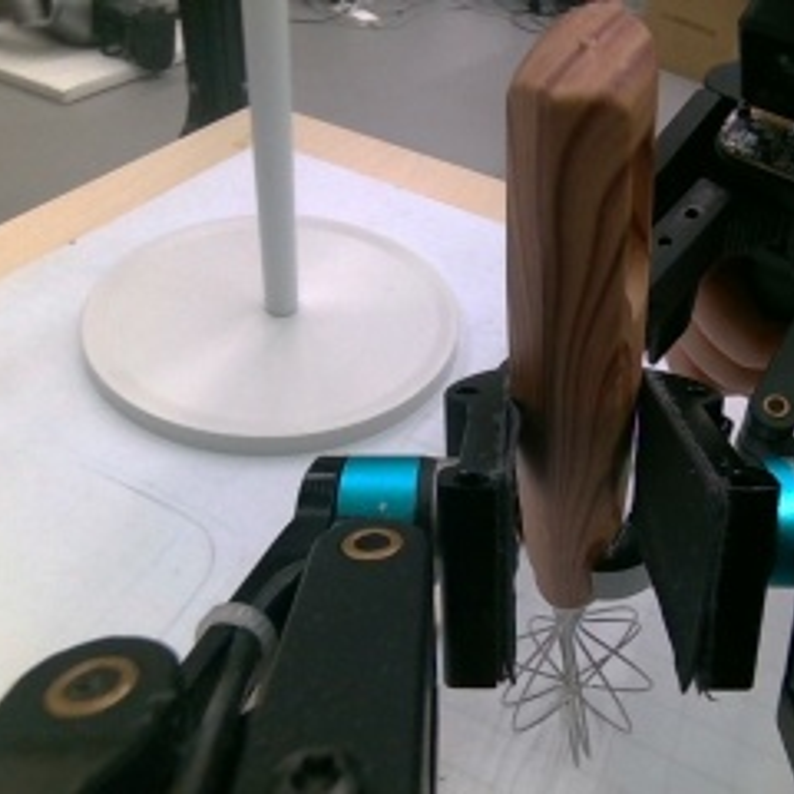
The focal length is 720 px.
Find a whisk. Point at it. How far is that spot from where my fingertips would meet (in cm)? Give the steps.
Where the fingertips would meet: at (567, 442), depth ~ 11.4 cm
Whisk: at (580, 97), depth ~ 7.4 cm
Forward = object depth - fingertip depth = 7.4 - 11.4 = -4.0 cm
Right of the fingertips ~ -0.2 cm
Down from the fingertips ~ -3.8 cm
Straight-line distance = sqrt(forward**2 + right**2 + down**2) = sqrt((-4.0)**2 + (-0.2)**2 + (-3.8)**2) = 5.5 cm
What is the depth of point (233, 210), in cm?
50.0
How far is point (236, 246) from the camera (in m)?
0.449
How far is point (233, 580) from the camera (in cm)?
30.0
